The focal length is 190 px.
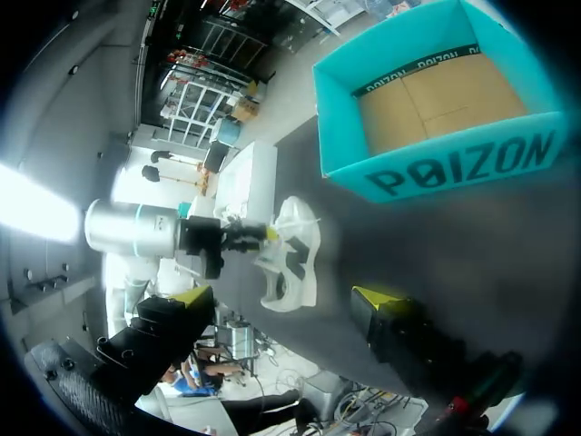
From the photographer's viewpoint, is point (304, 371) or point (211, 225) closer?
point (211, 225)

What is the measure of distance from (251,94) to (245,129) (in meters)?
0.695

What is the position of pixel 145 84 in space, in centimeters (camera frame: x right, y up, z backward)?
(-343.8, 334.6, -288.8)

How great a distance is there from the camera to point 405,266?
0.908 feet

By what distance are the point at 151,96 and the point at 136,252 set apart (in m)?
5.611

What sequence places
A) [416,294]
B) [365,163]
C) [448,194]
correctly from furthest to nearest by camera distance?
[416,294] > [448,194] > [365,163]

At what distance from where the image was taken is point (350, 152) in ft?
1.032

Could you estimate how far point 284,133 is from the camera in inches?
84.41

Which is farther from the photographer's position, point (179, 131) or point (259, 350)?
point (179, 131)

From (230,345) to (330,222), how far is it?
6.833 feet

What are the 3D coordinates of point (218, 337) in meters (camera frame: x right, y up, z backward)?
(-0.744, -1.330, -1.769)

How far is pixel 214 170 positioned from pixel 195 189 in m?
2.972

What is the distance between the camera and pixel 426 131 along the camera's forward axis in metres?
0.254

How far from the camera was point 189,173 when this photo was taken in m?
4.292

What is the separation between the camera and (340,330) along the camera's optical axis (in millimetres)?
354

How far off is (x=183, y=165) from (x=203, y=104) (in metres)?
1.616

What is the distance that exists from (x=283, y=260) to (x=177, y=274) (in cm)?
431.5

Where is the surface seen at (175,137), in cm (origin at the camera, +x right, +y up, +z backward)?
(-287.4, 215.2, -414.9)

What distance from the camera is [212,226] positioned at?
339 millimetres

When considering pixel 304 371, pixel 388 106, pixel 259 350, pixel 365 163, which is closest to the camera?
pixel 365 163

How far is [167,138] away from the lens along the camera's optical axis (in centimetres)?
405.2

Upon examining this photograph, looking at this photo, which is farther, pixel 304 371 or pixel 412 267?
pixel 304 371

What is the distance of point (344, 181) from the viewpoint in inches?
10.23
